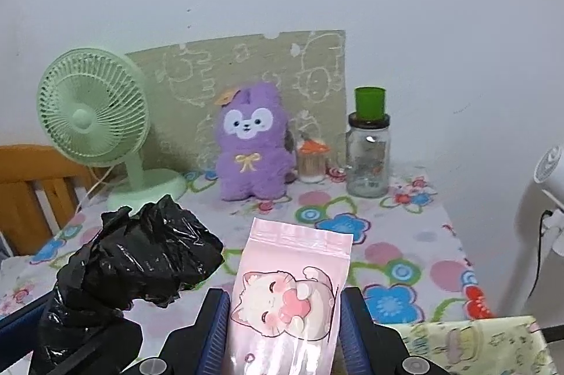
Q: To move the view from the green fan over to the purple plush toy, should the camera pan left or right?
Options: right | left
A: right
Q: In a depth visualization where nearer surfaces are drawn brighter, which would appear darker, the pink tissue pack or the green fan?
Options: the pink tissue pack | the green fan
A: the green fan
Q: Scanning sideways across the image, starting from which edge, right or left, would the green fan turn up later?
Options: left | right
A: right
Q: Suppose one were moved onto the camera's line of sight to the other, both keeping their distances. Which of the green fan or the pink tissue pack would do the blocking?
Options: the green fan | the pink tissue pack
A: the pink tissue pack
